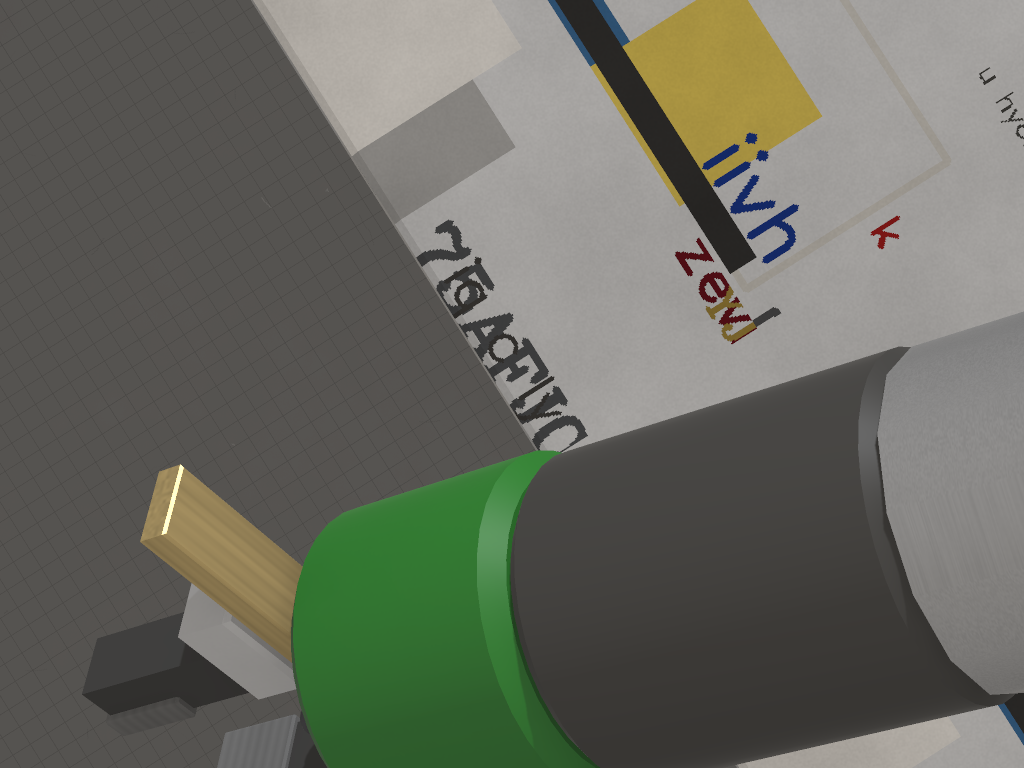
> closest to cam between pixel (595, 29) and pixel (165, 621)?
pixel (165, 621)
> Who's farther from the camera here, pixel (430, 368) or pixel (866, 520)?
pixel (430, 368)
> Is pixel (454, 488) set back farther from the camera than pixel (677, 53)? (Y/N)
N
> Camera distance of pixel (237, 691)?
0.481 m
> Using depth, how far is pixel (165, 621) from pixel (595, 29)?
0.251 m
